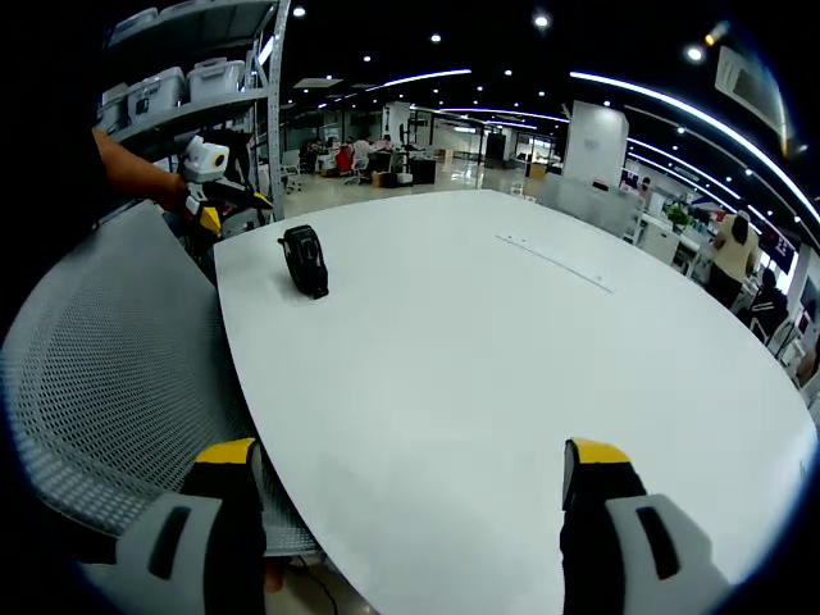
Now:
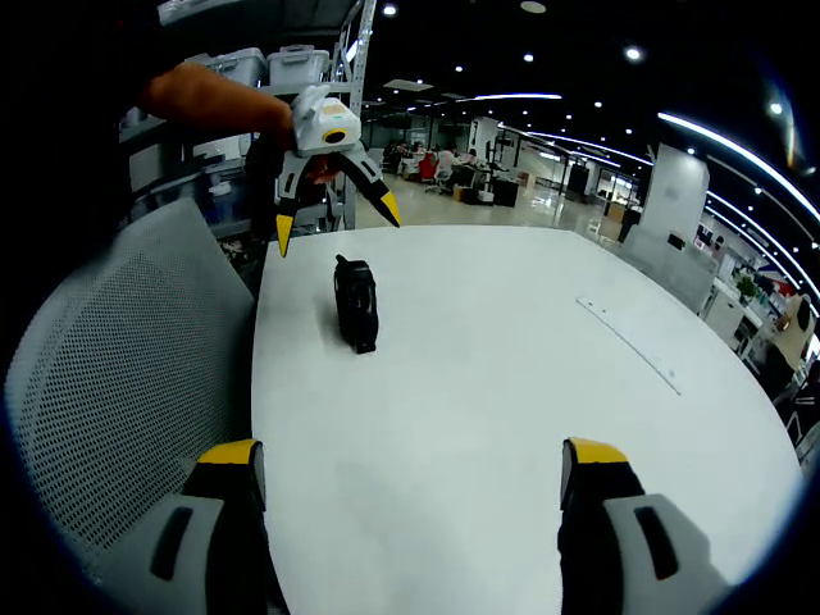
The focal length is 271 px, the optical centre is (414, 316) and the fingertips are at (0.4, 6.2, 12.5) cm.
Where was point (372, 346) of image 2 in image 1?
[326, 290]
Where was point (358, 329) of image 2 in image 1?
[311, 277]
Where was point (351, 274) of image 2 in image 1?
[298, 234]
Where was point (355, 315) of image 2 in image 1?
[307, 267]
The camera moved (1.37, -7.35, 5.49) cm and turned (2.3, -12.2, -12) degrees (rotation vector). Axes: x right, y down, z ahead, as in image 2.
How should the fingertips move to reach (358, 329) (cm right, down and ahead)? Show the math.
Match in image 1: (311, 277)
Lens distortion: too large to triangulate
Depth ≈ 31.4 cm
Right of the camera ≈ -6.7 cm
Down from the camera ≈ 1.6 cm
From the fingertips = (right, down, depth) − fingertips = (-6.7, 1.6, 31.4) − (0.4, 6.2, 12.5) = (-7.1, -4.6, 18.9) cm
Between the fingers? no
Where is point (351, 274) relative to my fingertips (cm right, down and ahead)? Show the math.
Match in image 1: (298, 234)
Lens distortion: too large to triangulate
Depth ≈ 30.7 cm
Right of the camera ≈ -7.4 cm
Down from the camera ≈ -4.9 cm
From the fingertips = (right, down, depth) − fingertips = (-7.4, -4.9, 30.7) − (0.4, 6.2, 12.5) = (-7.8, -11.1, 18.2) cm
Between the fingers? no
